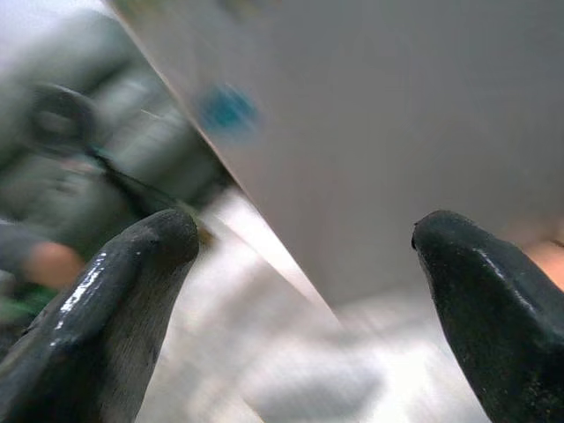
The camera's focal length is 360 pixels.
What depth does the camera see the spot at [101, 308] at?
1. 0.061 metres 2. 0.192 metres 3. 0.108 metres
1. 0.061 metres
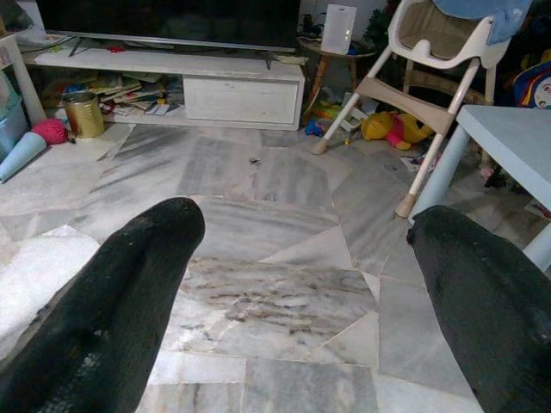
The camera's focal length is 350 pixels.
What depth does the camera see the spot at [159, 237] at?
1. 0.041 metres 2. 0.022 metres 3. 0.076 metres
3. 0.076 metres
